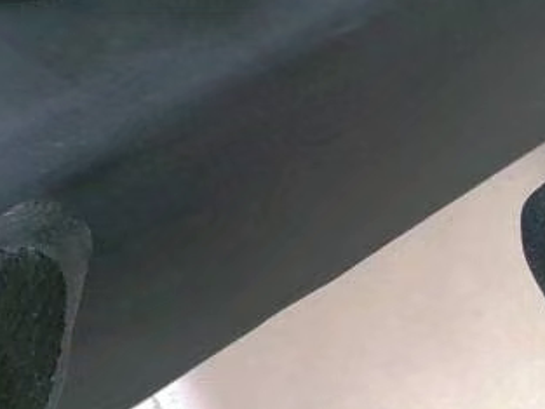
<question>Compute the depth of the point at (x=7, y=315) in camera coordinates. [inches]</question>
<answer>2.9 inches</answer>
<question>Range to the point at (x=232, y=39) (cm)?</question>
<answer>17.3 centimetres</answer>
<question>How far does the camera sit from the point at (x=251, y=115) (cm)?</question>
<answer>18.1 centimetres</answer>
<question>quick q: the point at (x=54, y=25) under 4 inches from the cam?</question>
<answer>no</answer>
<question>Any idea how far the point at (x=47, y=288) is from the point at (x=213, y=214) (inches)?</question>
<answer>4.7 inches</answer>
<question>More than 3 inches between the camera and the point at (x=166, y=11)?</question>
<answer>yes</answer>
